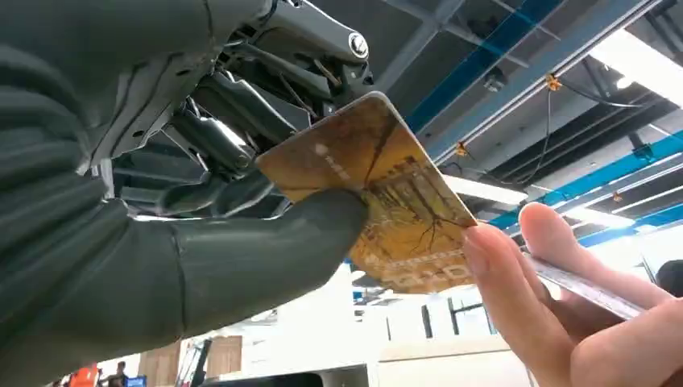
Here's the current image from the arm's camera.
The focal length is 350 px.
Check: the surface at <374, 351> nearer than 400 mm to camera?
1: No 2: Yes
Answer: 2
